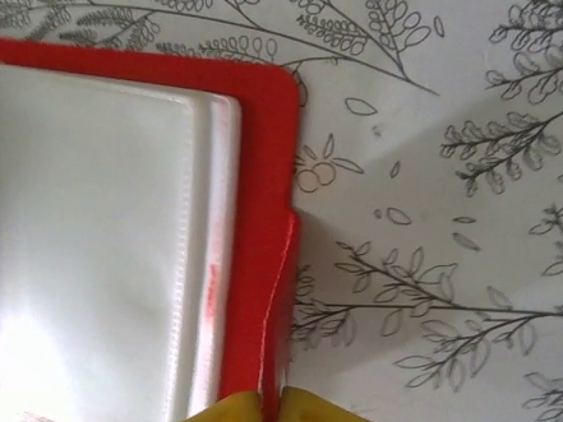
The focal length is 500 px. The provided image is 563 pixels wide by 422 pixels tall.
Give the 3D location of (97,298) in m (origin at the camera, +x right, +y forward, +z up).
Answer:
(-0.047, 0.123, -0.022)

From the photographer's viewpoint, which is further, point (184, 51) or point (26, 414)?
point (26, 414)

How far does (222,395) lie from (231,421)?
0.047 meters

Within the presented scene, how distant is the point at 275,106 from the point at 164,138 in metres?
0.025

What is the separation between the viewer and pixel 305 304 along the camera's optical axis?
115 mm

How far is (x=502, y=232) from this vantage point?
9.8 centimetres

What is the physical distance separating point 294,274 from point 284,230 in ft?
0.034

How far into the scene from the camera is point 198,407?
0.395 feet

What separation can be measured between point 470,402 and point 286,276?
0.157 feet

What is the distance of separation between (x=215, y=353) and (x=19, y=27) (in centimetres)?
9.5

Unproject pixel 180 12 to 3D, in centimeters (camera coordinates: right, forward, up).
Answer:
(-2.2, 11.0, 4.4)

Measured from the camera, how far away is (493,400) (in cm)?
10.5

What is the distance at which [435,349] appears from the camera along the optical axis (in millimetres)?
107

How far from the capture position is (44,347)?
134 mm

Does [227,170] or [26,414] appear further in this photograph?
[26,414]

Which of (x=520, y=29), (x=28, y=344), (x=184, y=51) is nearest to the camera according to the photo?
(x=520, y=29)

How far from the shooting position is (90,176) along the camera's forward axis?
4.60 inches

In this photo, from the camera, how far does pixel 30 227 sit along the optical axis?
0.128 m

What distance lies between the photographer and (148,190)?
112mm

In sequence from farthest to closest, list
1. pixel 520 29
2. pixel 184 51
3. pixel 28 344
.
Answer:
pixel 28 344 → pixel 184 51 → pixel 520 29

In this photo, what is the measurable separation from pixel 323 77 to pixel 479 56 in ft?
0.096

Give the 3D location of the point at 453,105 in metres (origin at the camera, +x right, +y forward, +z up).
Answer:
(0.033, 0.096, 0.020)
